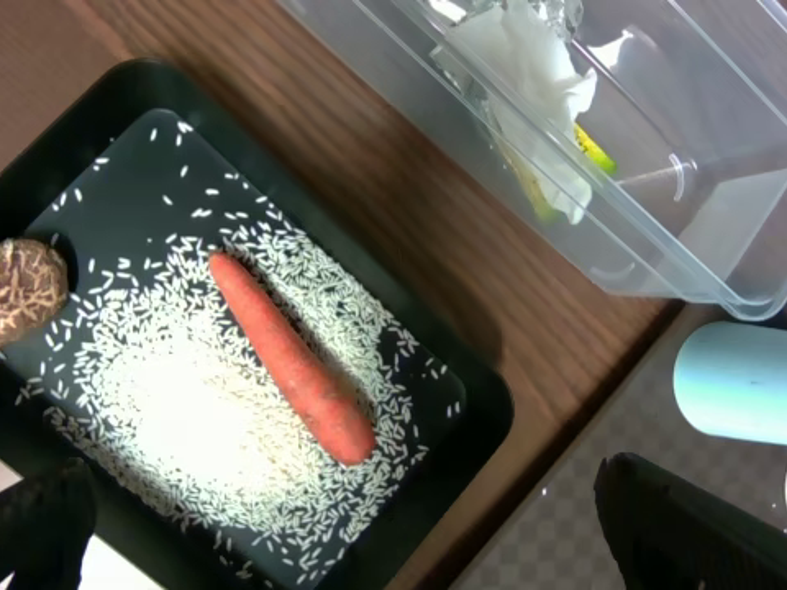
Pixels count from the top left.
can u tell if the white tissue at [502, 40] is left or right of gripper right
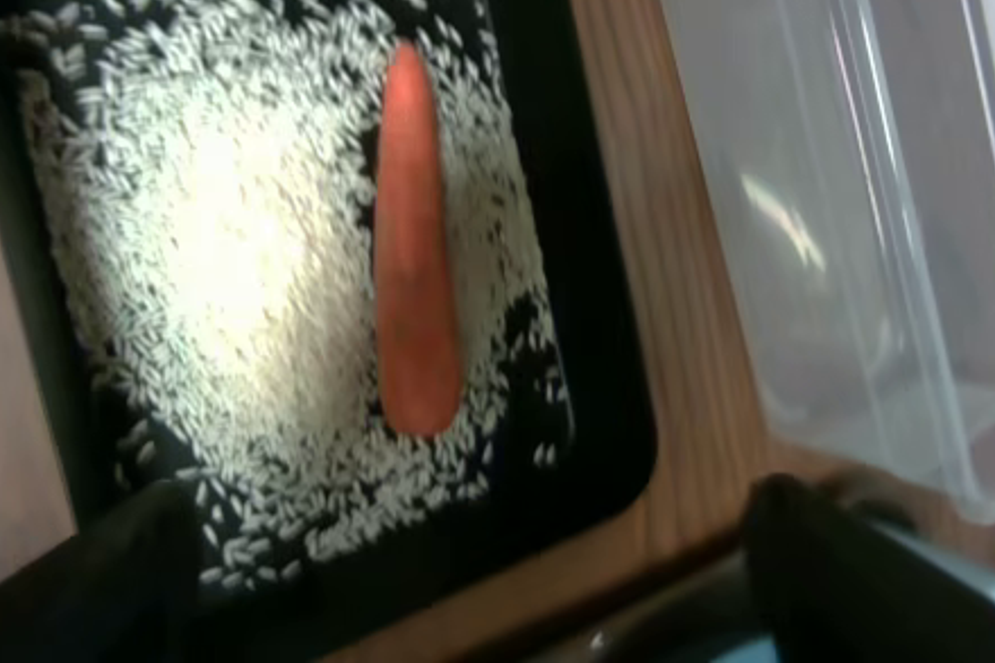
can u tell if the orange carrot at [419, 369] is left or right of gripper left
